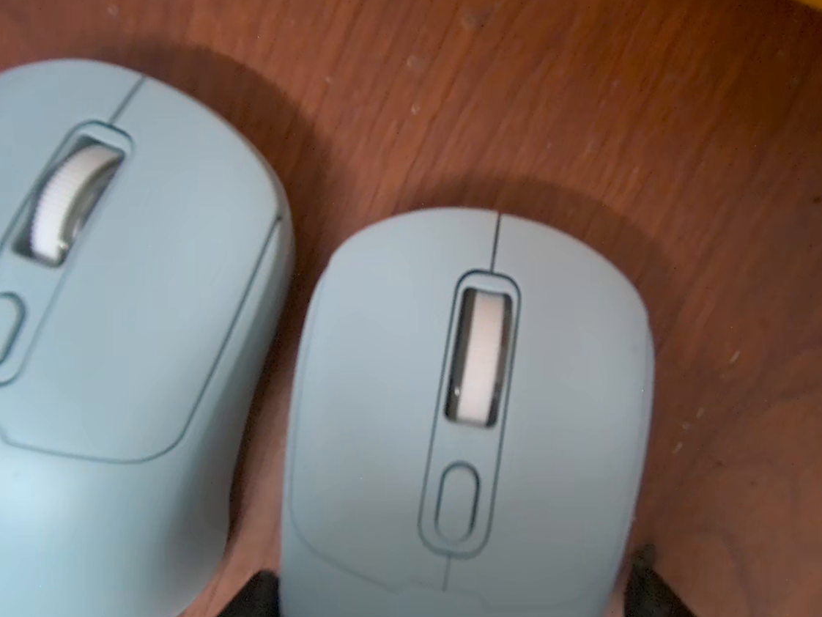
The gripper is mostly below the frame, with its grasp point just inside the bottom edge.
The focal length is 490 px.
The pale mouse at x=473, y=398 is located 46 millimeters from the end effector's fingertips.
